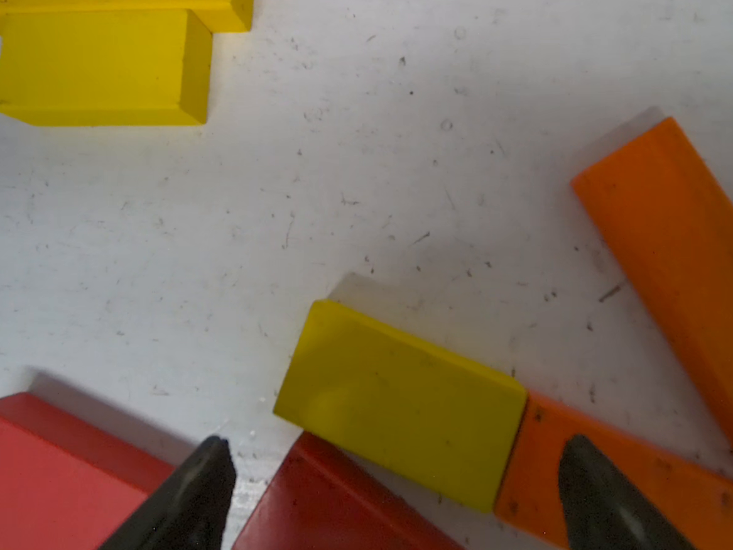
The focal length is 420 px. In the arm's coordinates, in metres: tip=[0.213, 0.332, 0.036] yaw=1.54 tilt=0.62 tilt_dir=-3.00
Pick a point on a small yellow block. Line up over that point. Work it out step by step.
Small yellow block: pixel (397, 405)
Spot straight below the gripper: (404, 437)
Offset right in the image ≈ -0.001 m
Offset up in the image ≈ 0.007 m
Image right, in the arm's axes = (cos(yaw), sin(yaw)) = (cos(1.54), sin(1.54)) = (0.031, 1.000)
Image up, in the arm's axes = (-sin(yaw), cos(yaw)) = (-1.000, 0.031)
Move = offset right × image right + offset up × image up = -0.001 × (0.031, 1.000) + 0.007 × (-1.000, 0.031) = (-0.007, -0.001) m
Goal = tip + move = (0.213, 0.332) + (-0.007, -0.001) = (0.206, 0.331) m
Length of the move = √((-0.007)² + (-0.001)²) = 0.007 m
Lined up before moving (within 0.02 m)? 0.007 < 0.02, so yes
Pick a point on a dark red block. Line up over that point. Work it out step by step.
Dark red block: pixel (350, 522)
Spot straight below the gripper: (404, 437)
Offset right in the image ≈ -0.013 m
Offset up in the image ≈ -0.019 m
Image right, in the arm's axes = (cos(yaw), sin(yaw)) = (cos(1.54), sin(1.54)) = (0.031, 1.000)
Image up, in the arm's axes = (-sin(yaw), cos(yaw)) = (-1.000, 0.031)
Move = offset right × image right + offset up × image up = -0.013 × (0.031, 1.000) + (-0.019) × (-1.000, 0.031) = (0.019, -0.014) m
Goal = tip + move = (0.213, 0.332) + (0.019, -0.014) = (0.232, 0.318) m
Length of the move = √(0.019² + (-0.014)²) = 0.024 m
Lined up before moving (within 0.02 m)? 0.024 ≥ 0.02, so no
